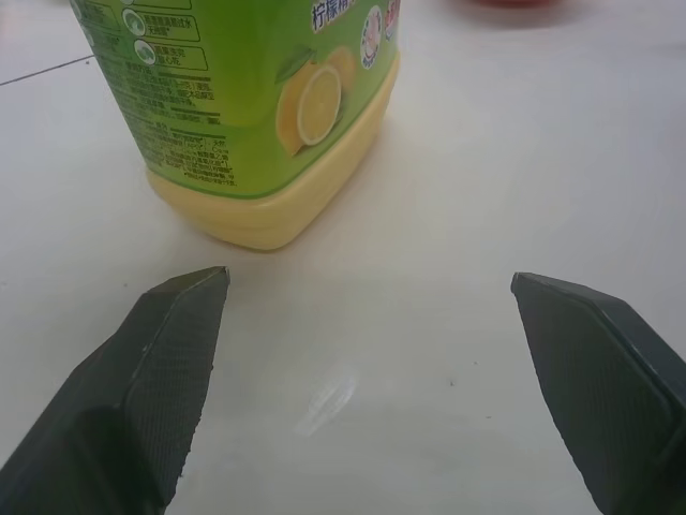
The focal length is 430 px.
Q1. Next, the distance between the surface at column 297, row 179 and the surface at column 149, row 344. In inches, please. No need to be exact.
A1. 4

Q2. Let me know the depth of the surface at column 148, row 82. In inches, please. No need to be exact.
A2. 5

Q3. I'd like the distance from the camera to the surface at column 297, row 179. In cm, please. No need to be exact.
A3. 16

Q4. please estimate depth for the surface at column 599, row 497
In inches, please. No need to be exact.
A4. 3

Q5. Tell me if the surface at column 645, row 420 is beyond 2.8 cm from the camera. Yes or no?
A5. Yes

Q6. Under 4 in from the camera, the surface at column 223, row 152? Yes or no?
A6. No

